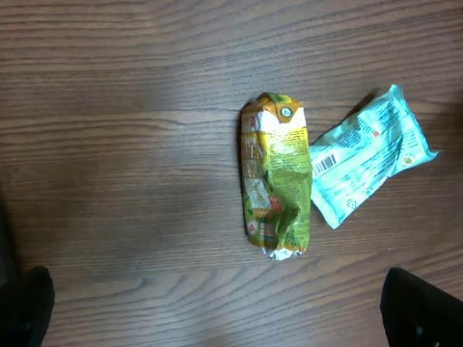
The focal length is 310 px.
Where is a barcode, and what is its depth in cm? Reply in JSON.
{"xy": [325, 164], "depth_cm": 29.4}
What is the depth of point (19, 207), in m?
0.285
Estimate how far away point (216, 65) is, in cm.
29.1
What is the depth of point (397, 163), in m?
0.299
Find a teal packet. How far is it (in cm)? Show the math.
Pixel: (375, 146)
Endpoints: (341, 124), (383, 183)
Apparent size = sqrt((383 - 341)**2 + (183 - 124)**2) = 72 px
Physical size ~ 7.1 cm
Depth = focal length * physical size / apparent size = 310 * 7.1 / 72 = 30.6 cm
